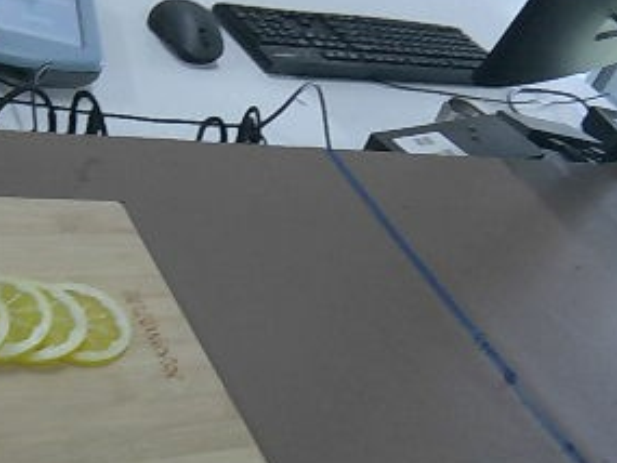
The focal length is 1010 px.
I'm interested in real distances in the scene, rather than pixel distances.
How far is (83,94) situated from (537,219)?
18.00 inches

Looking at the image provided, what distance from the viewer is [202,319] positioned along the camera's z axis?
65.3cm

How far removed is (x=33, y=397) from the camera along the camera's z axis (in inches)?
19.65

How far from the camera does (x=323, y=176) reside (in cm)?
90.6

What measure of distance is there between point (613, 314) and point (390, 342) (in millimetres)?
250

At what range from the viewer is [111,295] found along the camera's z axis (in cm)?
59.5

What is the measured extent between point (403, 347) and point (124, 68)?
535 millimetres

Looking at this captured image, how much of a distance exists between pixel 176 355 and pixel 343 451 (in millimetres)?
118

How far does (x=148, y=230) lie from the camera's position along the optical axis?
0.708 metres

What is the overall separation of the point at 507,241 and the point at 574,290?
7.5 cm

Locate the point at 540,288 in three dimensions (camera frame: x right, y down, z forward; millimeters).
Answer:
(196, 49, 859)

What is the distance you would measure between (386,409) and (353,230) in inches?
8.53

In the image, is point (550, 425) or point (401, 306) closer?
point (550, 425)

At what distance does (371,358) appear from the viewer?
0.694m

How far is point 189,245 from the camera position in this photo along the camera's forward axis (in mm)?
721

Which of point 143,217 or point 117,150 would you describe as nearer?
point 143,217

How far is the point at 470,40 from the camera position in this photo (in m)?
1.615

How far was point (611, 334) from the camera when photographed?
83.8cm

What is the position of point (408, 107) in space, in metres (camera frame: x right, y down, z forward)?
(0.131, -0.163, 1.351)

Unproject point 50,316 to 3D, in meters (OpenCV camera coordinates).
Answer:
(-0.140, 0.046, 0.542)

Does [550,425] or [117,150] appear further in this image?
[117,150]
